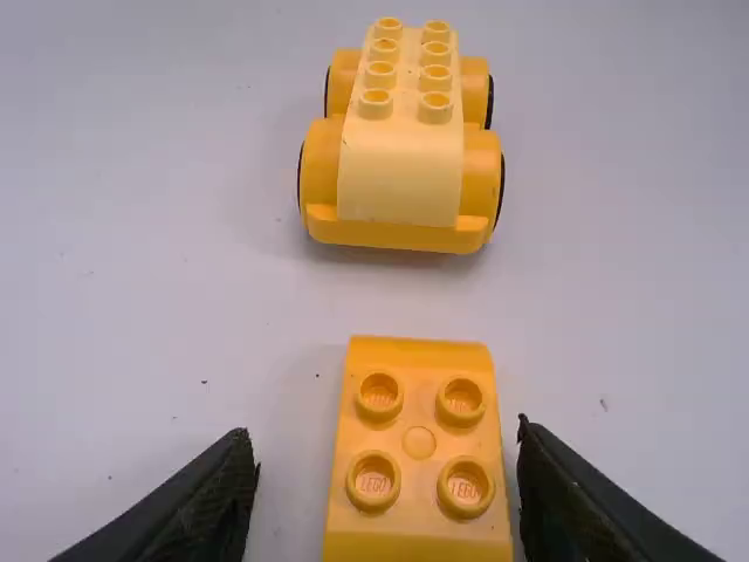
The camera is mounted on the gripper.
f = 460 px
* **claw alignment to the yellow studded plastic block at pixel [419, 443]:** 0.01 metres right, 0.01 metres up
